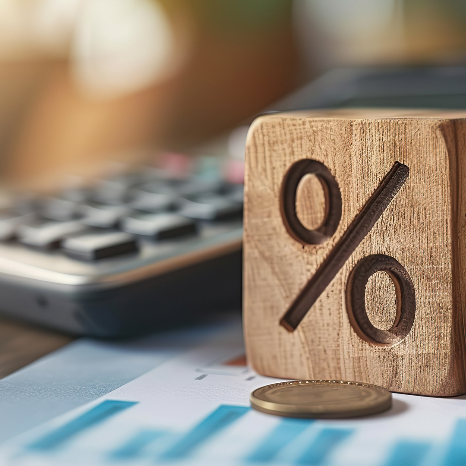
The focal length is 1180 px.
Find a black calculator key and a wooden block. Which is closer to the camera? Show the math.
Black calculator key: pixel (158, 225), depth: about 24.3 cm
Wooden block: pixel (378, 241), depth: about 20.3 cm
Comparison: 20.3 < 24.3
Closer to the camera: wooden block
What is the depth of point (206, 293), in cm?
24.0
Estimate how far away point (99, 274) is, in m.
0.223
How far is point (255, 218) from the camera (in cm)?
21.5
